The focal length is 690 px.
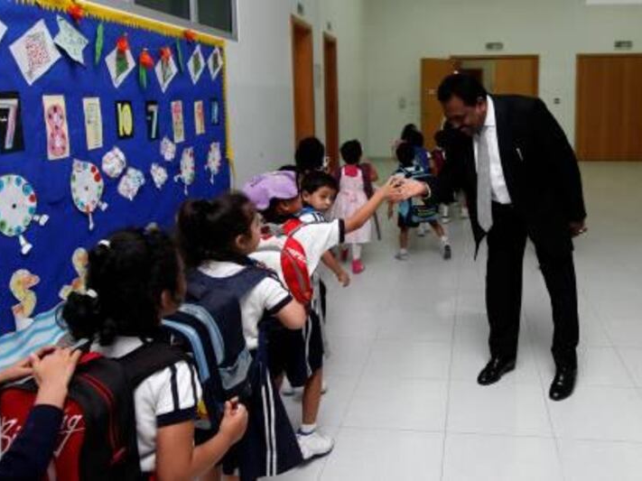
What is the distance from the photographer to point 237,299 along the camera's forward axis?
1744 millimetres

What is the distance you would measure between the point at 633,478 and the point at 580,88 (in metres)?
11.5

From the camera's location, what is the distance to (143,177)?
3009mm

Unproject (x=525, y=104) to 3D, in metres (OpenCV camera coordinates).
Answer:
(0.83, -0.55, 2.79)

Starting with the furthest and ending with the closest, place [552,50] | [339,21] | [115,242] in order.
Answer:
1. [552,50]
2. [339,21]
3. [115,242]

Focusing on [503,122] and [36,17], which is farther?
[503,122]

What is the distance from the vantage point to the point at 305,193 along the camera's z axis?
116 inches

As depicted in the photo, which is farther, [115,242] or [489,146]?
[489,146]

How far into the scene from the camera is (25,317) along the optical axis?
2.17 metres

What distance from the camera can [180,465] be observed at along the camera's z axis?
1.24 metres

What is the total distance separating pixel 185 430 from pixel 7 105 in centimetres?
133

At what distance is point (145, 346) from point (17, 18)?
4.56ft

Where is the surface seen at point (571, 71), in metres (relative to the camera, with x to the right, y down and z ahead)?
(4.55, -3.07, 12.57)

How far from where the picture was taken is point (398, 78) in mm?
12892

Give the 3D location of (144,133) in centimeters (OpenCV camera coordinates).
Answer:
(-78, -47, 304)

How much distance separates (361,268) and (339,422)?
249 cm

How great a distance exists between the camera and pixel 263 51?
17.2ft

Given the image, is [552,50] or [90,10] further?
[552,50]

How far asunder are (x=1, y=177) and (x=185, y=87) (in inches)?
64.1

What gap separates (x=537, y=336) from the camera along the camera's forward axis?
11.9 ft

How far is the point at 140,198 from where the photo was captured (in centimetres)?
299

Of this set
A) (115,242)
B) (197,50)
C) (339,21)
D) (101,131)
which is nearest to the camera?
(115,242)

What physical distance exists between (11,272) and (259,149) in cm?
308
